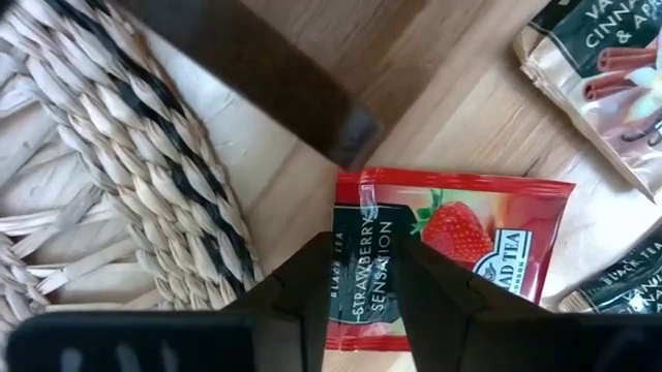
<question>Counting objects from the left edge of the photo, would the red strawberry tea packet seen at (455, 229) be counted before the pale packet seen at (606, 76)?</question>
<answer>Yes.</answer>
<question>The red strawberry tea packet seen at (455, 229) would fall on which page of a book spread, right or left, if the image is printed as-is?</question>
<answer>Right.</answer>
<question>To remove the pale packet seen at (606, 76) from the shot by discarding one half, right or left, which half goes?</question>
<answer>Right.</answer>
